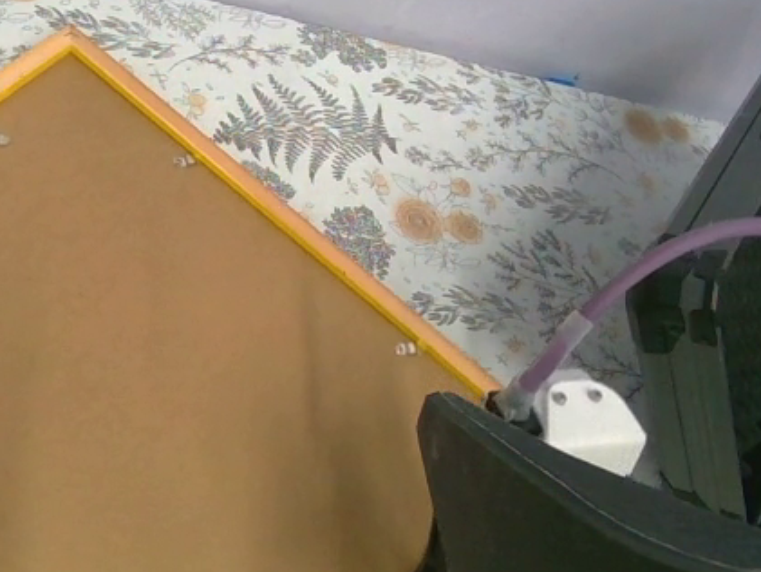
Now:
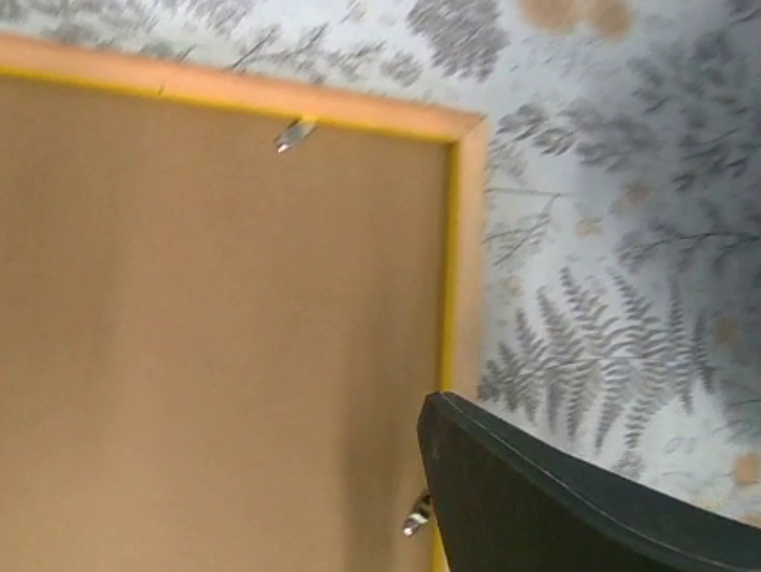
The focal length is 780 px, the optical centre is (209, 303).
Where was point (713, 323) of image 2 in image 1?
hidden
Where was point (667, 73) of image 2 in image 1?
[517, 261]
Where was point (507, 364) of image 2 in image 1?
hidden
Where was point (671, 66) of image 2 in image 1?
[518, 256]
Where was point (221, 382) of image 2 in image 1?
[221, 513]
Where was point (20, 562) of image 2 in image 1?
out of view
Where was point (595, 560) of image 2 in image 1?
on the gripper
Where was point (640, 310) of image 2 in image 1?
hidden
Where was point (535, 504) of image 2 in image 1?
on the gripper
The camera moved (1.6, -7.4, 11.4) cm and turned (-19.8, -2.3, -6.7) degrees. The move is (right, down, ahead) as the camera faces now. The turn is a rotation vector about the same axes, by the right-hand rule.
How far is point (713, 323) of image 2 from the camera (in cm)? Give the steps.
Same point in image 1: hidden, so can't triangulate
Depth by eye ~ 44.2 cm
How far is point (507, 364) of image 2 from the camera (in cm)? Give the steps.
Same point in image 1: hidden, so can't triangulate
Depth by eye ~ 40.5 cm
